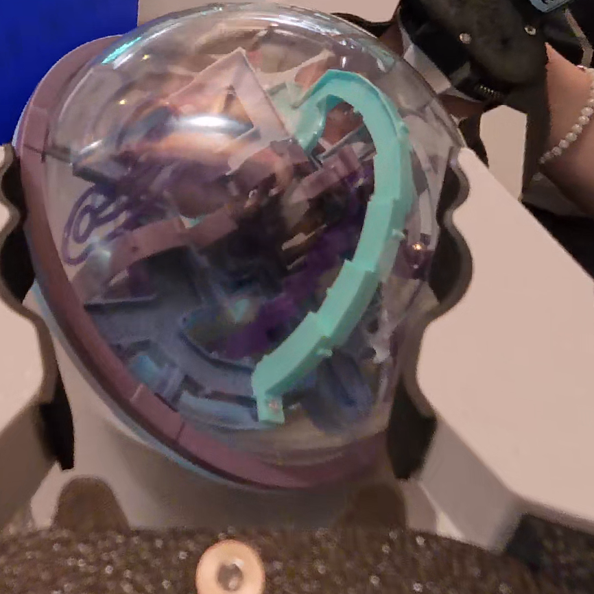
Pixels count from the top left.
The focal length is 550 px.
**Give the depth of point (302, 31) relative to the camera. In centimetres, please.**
14 centimetres

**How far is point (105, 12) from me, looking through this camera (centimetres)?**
39 centimetres

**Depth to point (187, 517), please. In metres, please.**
0.21 metres

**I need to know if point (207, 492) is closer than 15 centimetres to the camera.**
No

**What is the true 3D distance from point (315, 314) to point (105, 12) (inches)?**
15 inches

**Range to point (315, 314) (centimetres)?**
13 centimetres

